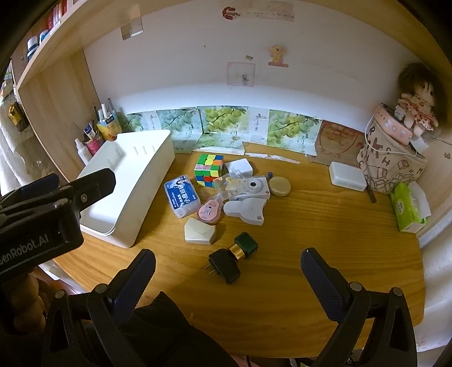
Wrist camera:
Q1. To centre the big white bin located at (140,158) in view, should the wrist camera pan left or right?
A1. left

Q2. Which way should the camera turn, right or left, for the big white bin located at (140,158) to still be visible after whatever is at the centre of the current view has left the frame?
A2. left

